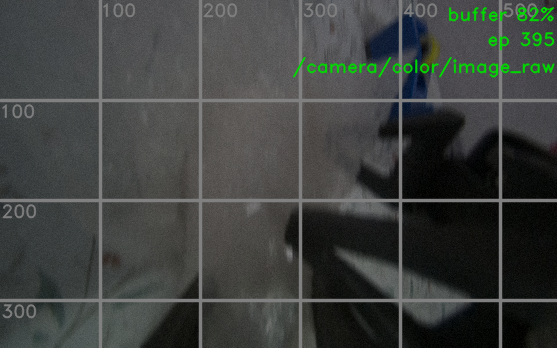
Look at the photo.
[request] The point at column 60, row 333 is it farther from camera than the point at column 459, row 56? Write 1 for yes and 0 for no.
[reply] 0
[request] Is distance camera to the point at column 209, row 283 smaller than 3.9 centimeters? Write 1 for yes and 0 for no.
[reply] 0
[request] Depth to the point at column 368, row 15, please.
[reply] approximately 32.2 centimeters
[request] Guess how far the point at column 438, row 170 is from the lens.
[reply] approximately 11.6 centimeters
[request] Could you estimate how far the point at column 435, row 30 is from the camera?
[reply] approximately 50.8 centimeters
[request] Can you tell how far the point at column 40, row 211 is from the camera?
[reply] approximately 10.7 centimeters
